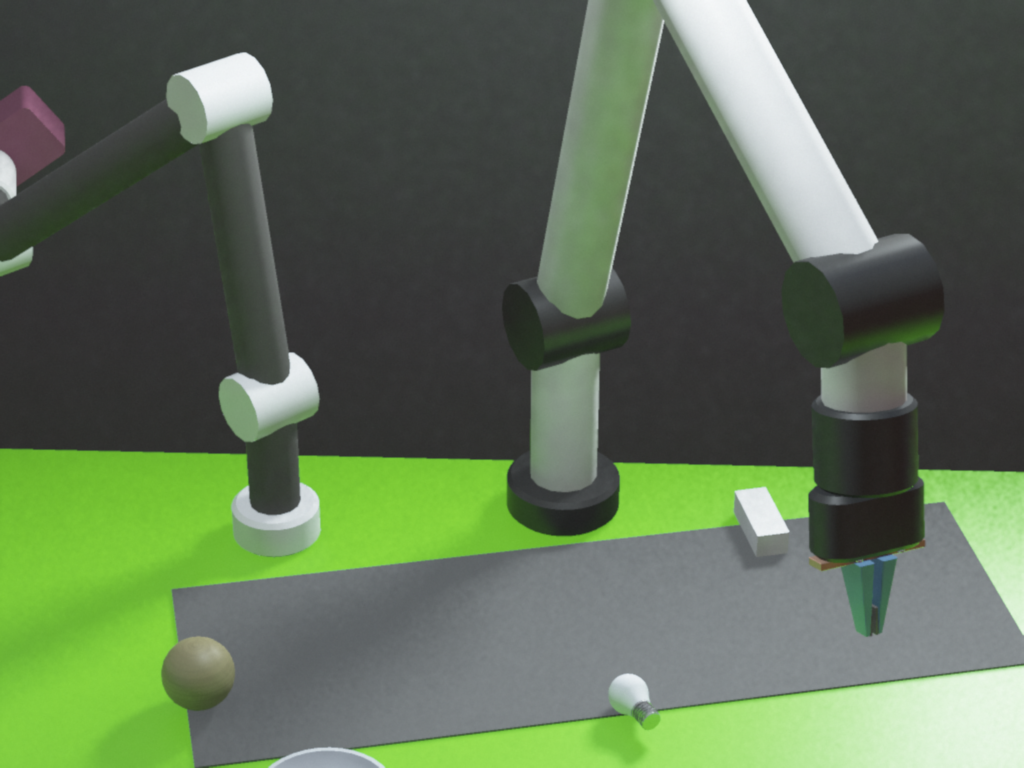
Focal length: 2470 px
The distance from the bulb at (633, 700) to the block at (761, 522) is 0.26 m.
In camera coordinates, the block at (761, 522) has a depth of 2.09 m.
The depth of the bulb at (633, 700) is 1.89 m.
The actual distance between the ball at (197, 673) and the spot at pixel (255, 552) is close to 0.22 m.
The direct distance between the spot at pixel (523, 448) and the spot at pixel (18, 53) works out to 0.64 m.
